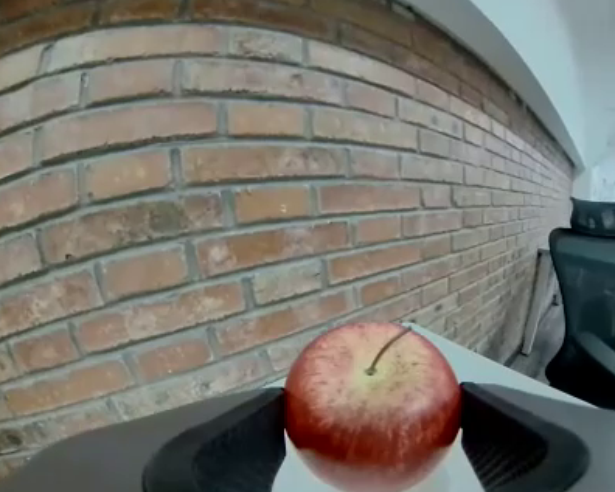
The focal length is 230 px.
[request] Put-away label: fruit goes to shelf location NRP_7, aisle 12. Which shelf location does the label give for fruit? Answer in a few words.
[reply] Shelf location NRP_7
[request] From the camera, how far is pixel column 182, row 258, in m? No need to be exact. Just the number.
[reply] 0.29
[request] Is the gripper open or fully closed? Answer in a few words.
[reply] Partly open, around an apple
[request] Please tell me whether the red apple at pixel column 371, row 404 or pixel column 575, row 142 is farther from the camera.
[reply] pixel column 575, row 142
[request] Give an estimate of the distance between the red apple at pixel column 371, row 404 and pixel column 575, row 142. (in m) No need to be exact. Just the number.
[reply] 1.95
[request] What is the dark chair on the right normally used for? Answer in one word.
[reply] Sitting
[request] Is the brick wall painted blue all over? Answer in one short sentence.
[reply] No, the bricks are mostly reddish-brown.
